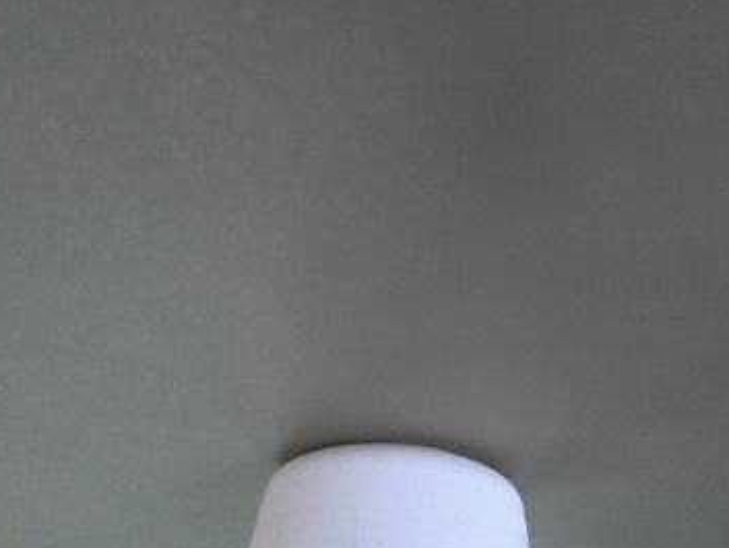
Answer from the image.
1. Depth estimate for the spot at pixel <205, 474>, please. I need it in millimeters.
approximately 226 millimeters
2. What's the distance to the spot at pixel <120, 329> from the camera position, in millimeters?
approximately 164 millimeters
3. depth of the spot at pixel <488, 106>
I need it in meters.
approximately 0.108 meters
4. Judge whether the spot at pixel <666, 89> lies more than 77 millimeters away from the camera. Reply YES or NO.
YES
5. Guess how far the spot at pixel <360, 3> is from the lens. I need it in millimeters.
approximately 97 millimeters
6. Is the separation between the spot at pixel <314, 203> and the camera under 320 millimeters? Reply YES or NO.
YES
